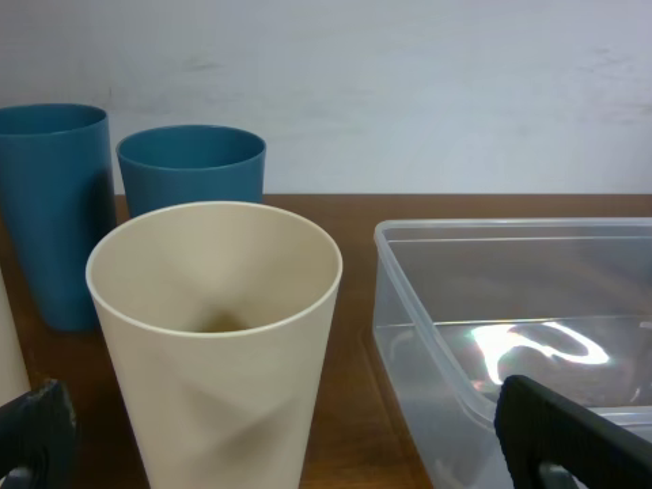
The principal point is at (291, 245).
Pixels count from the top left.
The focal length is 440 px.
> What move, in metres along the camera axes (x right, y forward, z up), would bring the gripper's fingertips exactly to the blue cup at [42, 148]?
(-0.158, 0.184, 0.096)
